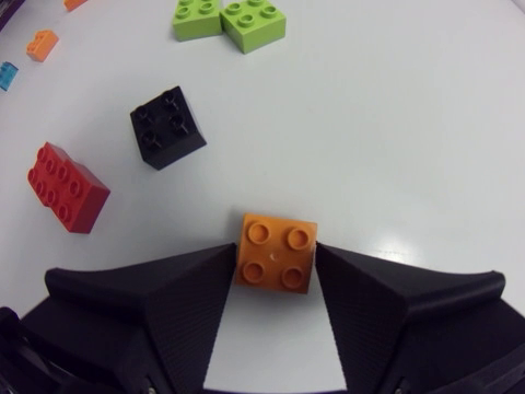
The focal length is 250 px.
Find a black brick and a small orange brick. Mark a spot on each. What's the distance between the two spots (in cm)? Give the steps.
Black brick: at (167, 127), depth ~ 11.0 cm
Small orange brick: at (279, 251), depth ~ 10.1 cm
Gap across the image ~ 7.7 cm
Depth gap = 11.0 - 10.1 = 0.9 cm
Straight-line distance = sqrt(gap across the image**2 + depth gap**2) = sqrt(7.7**2 + 0.9**2) = 7.8 cm
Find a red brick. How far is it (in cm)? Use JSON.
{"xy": [68, 187], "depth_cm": 10.2}
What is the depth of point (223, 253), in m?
0.103
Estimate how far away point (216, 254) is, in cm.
10.3
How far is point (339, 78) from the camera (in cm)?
14.1
